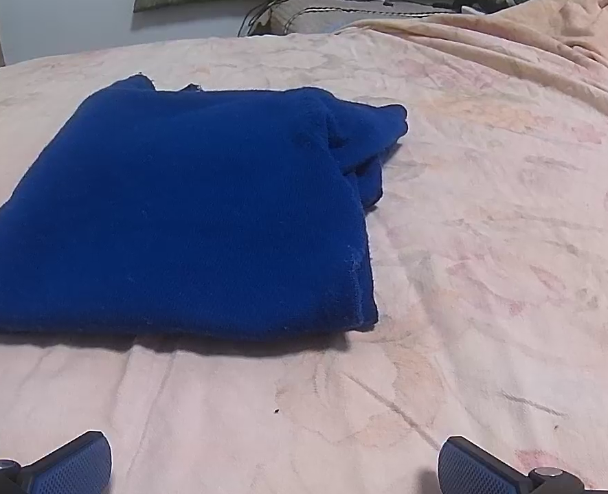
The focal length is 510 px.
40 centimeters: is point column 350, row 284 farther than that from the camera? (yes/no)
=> no
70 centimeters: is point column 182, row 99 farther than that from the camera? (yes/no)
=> no
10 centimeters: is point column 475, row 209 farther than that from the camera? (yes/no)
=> yes
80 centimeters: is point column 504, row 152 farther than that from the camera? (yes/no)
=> no
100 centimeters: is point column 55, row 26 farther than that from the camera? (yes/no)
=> yes
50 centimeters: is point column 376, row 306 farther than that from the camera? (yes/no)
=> no
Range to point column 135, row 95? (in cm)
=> 34.5 centimeters
